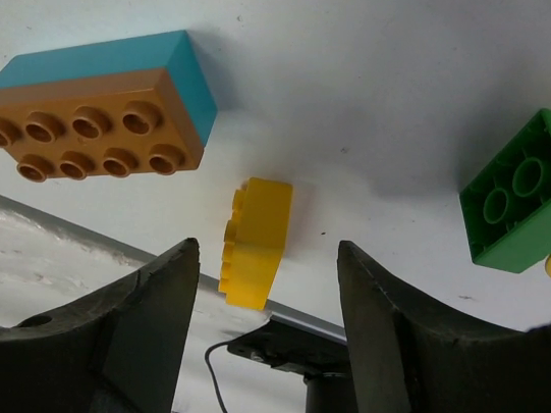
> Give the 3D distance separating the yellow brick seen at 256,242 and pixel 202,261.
about 91 mm
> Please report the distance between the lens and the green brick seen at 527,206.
about 127 mm
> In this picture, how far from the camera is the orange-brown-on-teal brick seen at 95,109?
about 110 mm
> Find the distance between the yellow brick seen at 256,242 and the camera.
about 154 mm
